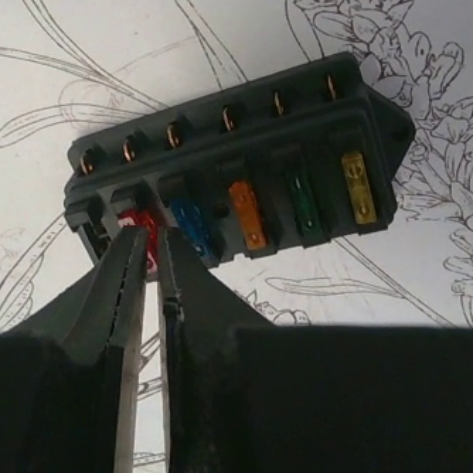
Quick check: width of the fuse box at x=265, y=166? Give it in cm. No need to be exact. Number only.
5

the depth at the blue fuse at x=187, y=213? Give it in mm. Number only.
158

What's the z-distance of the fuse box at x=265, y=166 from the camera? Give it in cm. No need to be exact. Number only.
15

